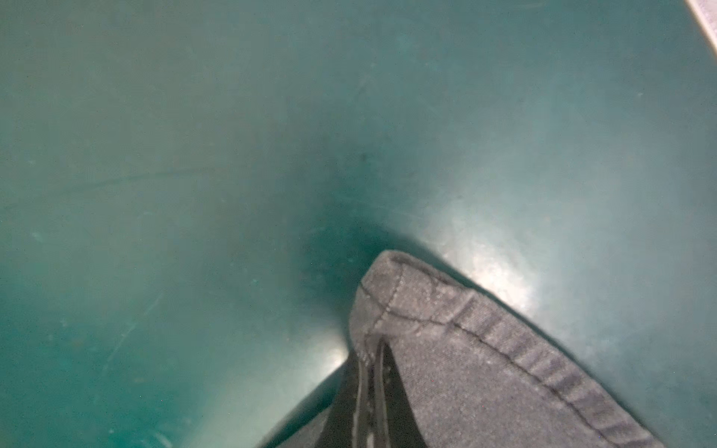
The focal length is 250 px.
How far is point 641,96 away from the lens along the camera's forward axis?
0.073 m

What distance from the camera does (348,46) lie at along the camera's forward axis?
0.223ft

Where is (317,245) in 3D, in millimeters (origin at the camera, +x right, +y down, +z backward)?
(-14, 7, -82)

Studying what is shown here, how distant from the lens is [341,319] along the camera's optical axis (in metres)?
0.089

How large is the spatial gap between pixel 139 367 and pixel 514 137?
0.148 m

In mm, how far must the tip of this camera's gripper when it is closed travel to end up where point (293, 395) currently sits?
29

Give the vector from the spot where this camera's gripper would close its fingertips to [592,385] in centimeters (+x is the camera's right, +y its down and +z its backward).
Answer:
(8.9, 0.8, -0.1)

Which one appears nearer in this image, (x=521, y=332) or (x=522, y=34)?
(x=522, y=34)

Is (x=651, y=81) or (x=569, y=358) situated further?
(x=569, y=358)

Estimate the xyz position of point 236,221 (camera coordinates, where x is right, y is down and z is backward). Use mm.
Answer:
(-39, 0, -79)

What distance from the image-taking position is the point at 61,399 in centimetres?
9.5

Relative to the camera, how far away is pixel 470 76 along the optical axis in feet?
0.232

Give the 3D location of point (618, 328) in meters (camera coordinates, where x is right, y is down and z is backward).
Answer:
(0.096, 0.037, -0.093)

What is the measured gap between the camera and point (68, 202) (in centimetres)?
7.7

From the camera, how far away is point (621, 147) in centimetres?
7.7

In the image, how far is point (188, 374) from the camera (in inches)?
3.68

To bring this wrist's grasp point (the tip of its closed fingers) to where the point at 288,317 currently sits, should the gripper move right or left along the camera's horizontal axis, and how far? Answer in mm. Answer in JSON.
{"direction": "left", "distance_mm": 26}

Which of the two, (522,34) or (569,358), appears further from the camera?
(569,358)

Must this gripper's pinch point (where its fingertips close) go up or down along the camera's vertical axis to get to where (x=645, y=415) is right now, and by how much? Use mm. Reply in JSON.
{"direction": "down", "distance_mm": 25}

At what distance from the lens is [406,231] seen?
0.267ft

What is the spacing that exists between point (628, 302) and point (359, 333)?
9.7 centimetres

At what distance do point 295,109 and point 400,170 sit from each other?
3.5 cm

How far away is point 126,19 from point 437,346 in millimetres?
128

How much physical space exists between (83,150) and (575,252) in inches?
6.17
